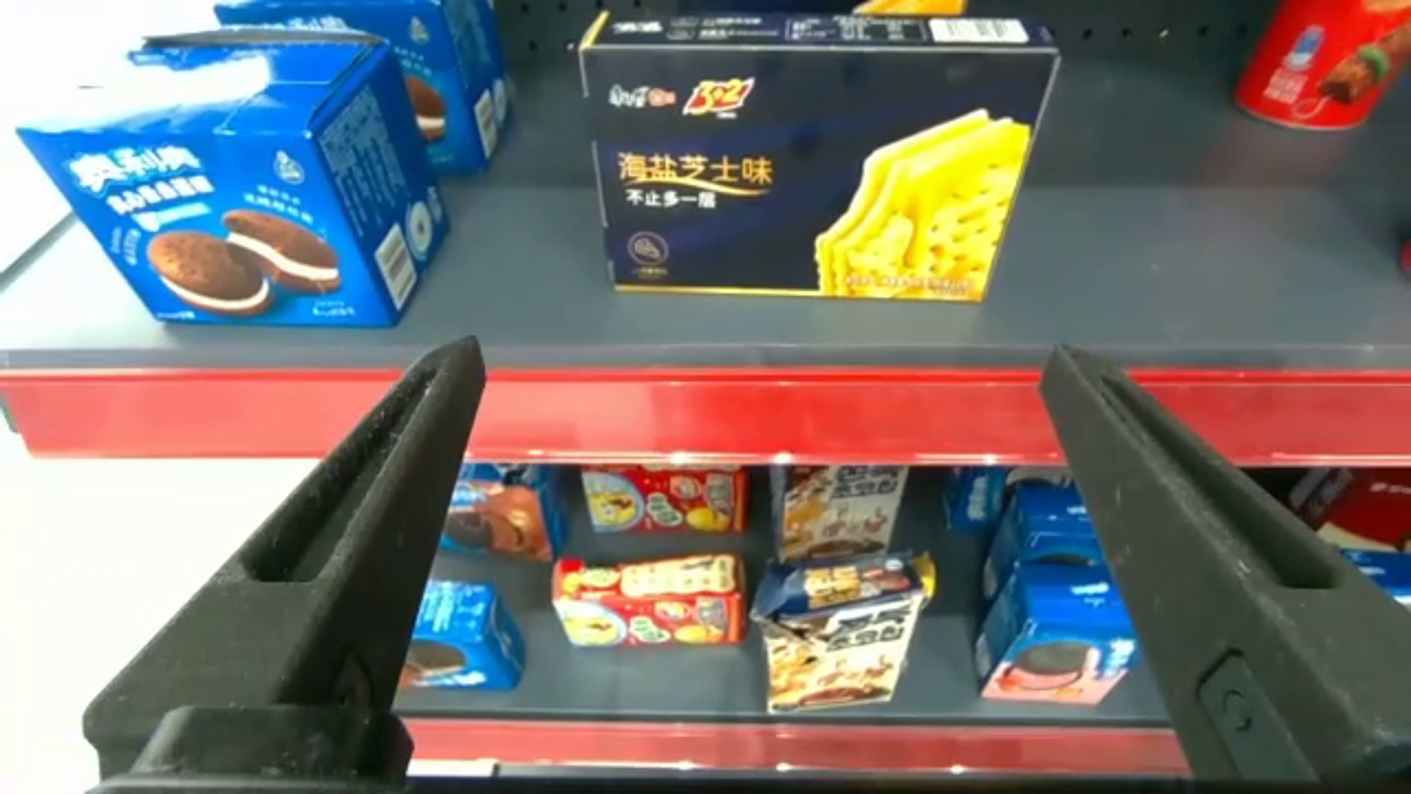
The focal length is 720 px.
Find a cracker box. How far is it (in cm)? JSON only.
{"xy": [816, 159], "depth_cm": 25.8}
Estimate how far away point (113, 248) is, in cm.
28.2
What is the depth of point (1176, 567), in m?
0.089
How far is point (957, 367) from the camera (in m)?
0.281
